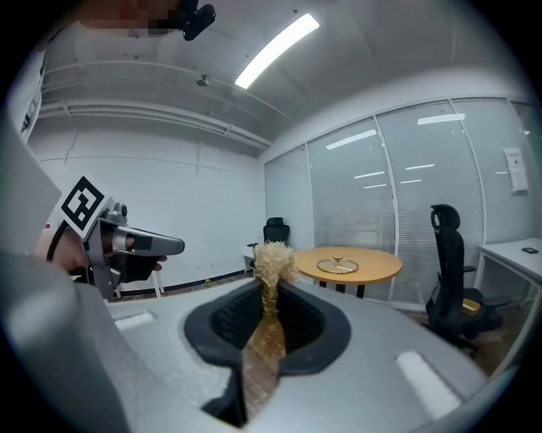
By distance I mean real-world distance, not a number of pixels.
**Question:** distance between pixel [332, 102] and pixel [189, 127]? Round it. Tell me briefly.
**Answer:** The distance is about 2.6m.

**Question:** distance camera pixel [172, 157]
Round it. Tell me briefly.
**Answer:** It's about 1.8m away.

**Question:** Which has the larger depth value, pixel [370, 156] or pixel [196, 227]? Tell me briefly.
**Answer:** Looks like pixel [196, 227].

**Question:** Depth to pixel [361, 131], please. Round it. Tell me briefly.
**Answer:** Estimated at 1.3m.

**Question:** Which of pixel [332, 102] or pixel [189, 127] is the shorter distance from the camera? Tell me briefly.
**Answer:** Pixel [332, 102] is the nearer one.

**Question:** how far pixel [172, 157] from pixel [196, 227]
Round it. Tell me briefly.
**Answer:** About 1.3m.

